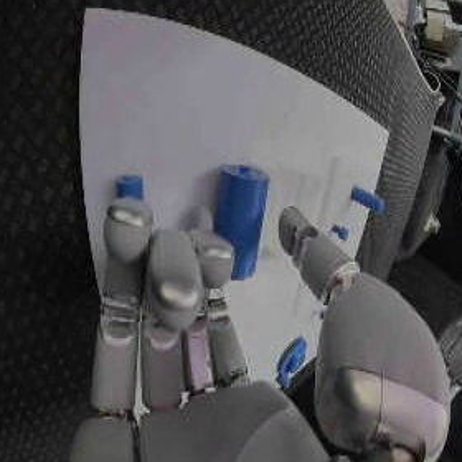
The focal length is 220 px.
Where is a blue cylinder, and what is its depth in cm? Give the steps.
Position in the image: (241, 190)
Edges: (214, 218), (262, 225)
Size in the image = √((262 − 214)² + (225 − 218)²) = 49 px
Actual size ≈ 3.0 cm
Distance = focal length × actual size ÷ size in the image = 220 × 3.0 ÷ 49 = 13.5 cm
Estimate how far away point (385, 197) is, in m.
0.383
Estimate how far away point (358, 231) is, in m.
0.339
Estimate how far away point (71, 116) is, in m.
0.083
